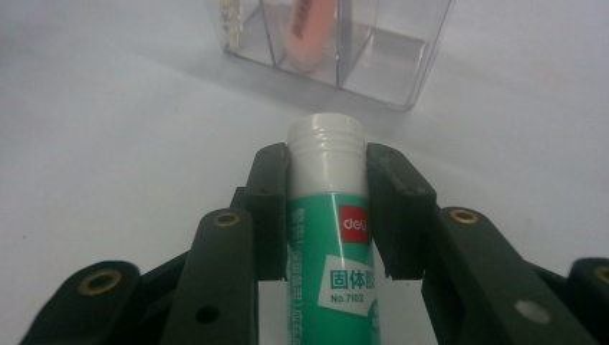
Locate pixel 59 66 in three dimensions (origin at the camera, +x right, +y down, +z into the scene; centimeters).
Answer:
(-16.5, -7.1, 21.0)

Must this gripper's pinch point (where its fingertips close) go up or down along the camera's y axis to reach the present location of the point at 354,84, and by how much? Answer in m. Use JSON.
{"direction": "up", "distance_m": 0.057}

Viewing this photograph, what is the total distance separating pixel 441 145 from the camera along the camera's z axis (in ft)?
0.520

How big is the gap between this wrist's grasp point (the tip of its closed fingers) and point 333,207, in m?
0.023

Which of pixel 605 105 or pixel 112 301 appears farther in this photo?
pixel 605 105

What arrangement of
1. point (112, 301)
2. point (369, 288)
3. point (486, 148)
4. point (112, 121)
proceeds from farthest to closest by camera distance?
point (112, 121) > point (486, 148) > point (369, 288) > point (112, 301)

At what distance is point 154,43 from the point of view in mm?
214

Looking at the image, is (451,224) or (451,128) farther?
(451,128)

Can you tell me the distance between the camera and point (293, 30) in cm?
16.1

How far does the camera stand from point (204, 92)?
7.39 inches

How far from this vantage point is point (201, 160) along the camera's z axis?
165mm

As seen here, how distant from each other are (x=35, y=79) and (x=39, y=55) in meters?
0.025

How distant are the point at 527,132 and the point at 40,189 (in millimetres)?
255

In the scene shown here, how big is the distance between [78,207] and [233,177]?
0.080 meters

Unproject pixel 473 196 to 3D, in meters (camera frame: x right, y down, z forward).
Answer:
(0.079, 0.011, 0.144)

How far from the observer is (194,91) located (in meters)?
0.189

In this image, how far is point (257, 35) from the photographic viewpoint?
20.5cm

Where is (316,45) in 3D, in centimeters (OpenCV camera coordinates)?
(0.7, -6.6, 16.2)

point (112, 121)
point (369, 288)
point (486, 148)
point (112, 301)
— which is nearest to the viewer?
point (112, 301)

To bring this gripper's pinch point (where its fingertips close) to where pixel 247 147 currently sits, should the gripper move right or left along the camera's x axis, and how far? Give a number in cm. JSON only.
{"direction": "left", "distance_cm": 3.9}

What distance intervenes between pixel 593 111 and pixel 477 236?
0.510ft

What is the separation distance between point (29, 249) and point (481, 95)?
24.3 centimetres

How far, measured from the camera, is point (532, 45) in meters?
0.187

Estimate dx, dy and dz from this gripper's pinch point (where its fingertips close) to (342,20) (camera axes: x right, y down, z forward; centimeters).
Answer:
(0.9, -7.6, 3.0)

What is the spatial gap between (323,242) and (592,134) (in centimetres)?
16.0

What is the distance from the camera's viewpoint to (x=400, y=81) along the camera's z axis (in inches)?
7.05
